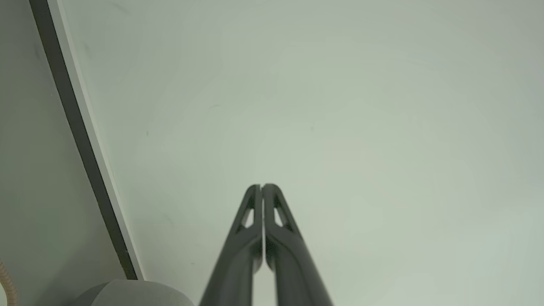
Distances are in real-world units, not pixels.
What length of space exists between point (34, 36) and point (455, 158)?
1.005 metres

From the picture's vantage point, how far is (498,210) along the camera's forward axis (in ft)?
2.424

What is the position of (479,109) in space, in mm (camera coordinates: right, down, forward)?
(475, -99, 622)

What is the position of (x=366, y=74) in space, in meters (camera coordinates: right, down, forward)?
(0.205, -0.170, 0.595)

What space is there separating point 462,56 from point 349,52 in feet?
0.786

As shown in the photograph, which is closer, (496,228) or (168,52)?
(168,52)

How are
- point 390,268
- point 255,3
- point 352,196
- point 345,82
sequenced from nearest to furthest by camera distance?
point 255,3 < point 345,82 < point 352,196 < point 390,268

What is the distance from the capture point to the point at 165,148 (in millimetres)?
662

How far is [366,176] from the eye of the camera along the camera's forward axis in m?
0.706

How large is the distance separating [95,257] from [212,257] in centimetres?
34.4

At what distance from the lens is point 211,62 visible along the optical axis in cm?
57.7

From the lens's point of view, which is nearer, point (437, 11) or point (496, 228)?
point (437, 11)

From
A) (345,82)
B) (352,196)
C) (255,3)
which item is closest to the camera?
(255,3)

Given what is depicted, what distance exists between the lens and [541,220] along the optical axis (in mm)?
750

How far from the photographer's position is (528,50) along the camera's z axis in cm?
56.3

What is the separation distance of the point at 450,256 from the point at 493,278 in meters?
0.206

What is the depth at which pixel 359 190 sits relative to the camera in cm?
72.4

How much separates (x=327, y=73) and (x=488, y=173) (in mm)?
503

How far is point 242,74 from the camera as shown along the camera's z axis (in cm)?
59.0

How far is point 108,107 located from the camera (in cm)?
61.4

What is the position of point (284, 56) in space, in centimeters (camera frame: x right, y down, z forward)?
(2.7, -20.3, 57.7)

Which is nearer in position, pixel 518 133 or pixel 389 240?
pixel 518 133

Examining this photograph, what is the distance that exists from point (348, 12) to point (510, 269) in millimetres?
962
